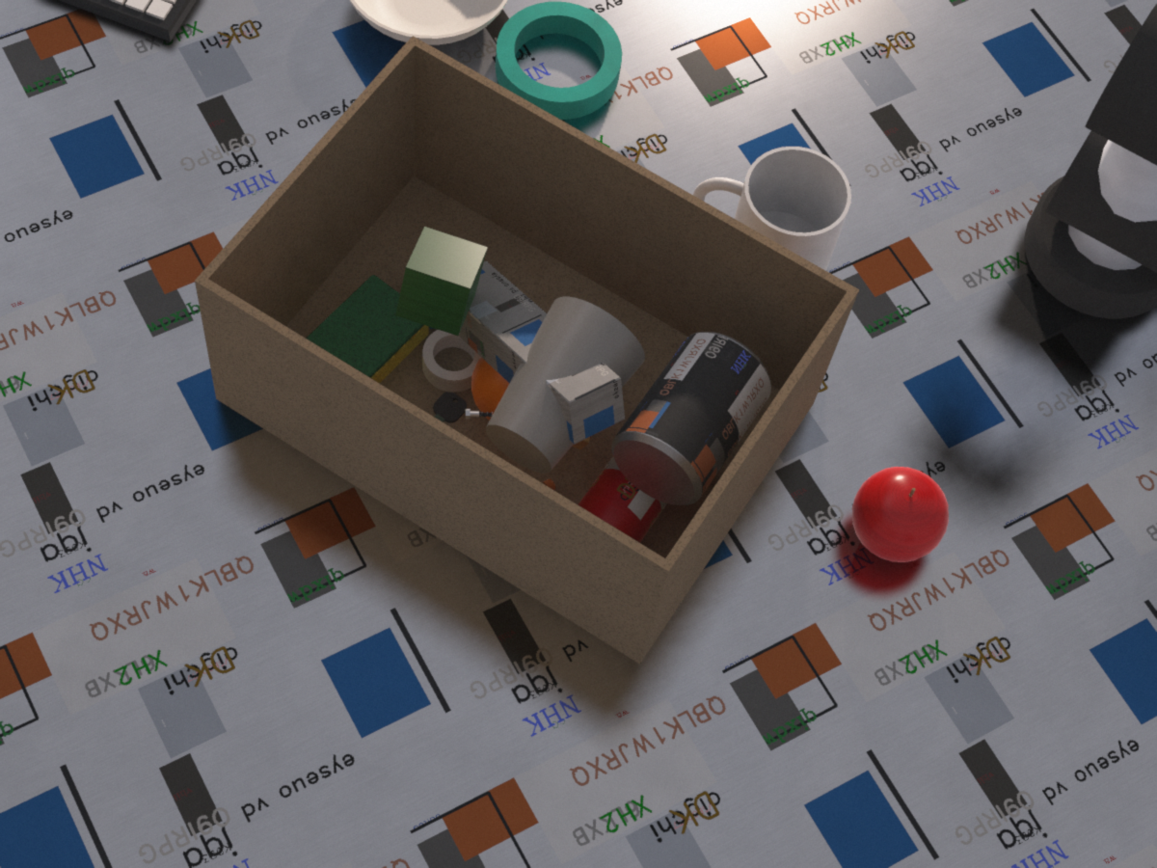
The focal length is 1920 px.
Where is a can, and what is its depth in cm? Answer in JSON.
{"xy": [691, 418], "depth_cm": 133.3}
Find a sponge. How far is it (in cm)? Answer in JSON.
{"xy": [369, 331], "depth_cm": 145.7}
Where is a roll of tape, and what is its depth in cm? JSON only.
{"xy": [442, 374], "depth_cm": 145.2}
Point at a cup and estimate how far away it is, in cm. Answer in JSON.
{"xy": [553, 357], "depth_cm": 132.7}
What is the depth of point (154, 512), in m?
1.408
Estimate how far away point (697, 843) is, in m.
1.327
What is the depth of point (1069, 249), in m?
1.540
